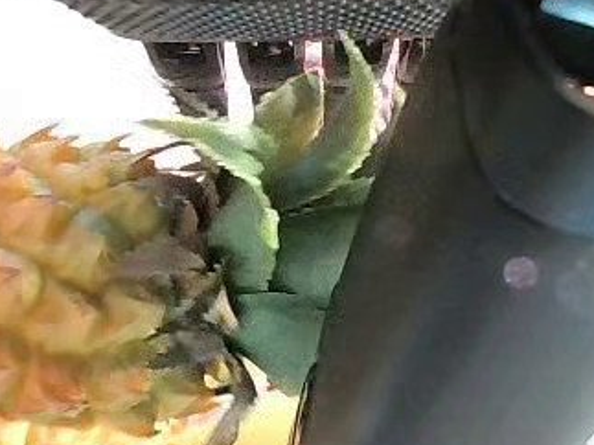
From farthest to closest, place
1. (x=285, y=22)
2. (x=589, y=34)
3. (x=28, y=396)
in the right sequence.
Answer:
(x=28, y=396)
(x=285, y=22)
(x=589, y=34)

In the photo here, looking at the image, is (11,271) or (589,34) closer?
(589,34)

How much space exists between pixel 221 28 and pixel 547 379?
65mm

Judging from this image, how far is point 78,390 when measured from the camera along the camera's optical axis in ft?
0.352

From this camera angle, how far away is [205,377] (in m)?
0.105

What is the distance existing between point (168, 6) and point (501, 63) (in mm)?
44

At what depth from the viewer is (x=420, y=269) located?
6.1cm

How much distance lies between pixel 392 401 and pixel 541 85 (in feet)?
0.143

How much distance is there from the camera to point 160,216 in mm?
114

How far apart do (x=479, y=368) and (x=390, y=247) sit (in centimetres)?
1.7

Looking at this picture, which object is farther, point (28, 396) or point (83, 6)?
point (28, 396)

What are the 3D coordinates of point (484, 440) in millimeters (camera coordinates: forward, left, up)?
(70, -24, -27)

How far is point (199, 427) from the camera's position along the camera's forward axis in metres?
0.114

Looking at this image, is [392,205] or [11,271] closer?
[392,205]

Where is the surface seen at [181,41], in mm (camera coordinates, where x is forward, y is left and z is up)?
(92, 19, 30)

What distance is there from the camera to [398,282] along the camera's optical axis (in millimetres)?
64

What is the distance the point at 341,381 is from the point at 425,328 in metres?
0.020

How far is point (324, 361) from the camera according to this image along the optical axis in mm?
82

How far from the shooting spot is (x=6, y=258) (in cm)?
11.2

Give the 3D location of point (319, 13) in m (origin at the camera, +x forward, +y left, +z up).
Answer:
(0.073, -0.003, 0.028)

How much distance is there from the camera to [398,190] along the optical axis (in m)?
0.064

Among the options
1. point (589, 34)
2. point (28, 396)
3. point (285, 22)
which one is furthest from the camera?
point (28, 396)
